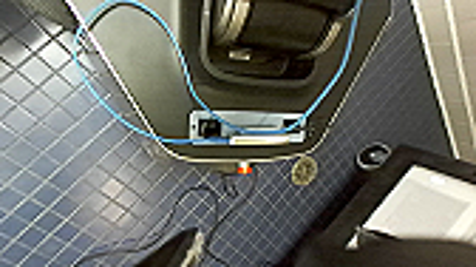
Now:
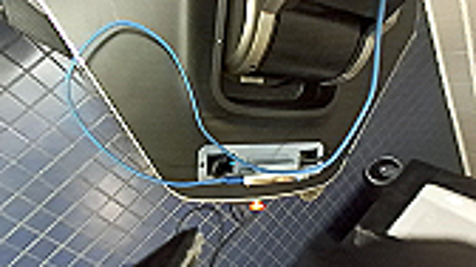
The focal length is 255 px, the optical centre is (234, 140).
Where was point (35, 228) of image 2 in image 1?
[42, 202]
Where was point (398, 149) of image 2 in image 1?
[387, 135]
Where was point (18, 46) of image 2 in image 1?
[27, 30]
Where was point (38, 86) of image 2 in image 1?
[45, 67]
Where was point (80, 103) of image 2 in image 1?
[84, 84]
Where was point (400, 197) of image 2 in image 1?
[387, 179]
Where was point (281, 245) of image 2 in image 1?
[276, 228]
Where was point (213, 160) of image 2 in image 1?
[203, 121]
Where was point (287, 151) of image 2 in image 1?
[272, 120]
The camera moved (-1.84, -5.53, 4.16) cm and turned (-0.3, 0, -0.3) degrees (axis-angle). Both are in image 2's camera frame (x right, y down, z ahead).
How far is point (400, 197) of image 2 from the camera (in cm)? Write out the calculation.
Same point in image 1: (387, 179)
Lens distortion: small
Corrected for the turn = (387, 179) rotated by (0.3, 0, 0.3) degrees = (387, 178)
Disparity in y = 178 - 197 = -19 px
Pixels from centre = 178 - 140 = 38 px
Depth = (focal length × move down - pixels from centre × move ahead) / disparity = (255 × (-5.53) - 38 × 4.16) / (-19) = (-1410.15 - 158.08) / (-19) = -1568.23 / (-19) = 82.5 cm
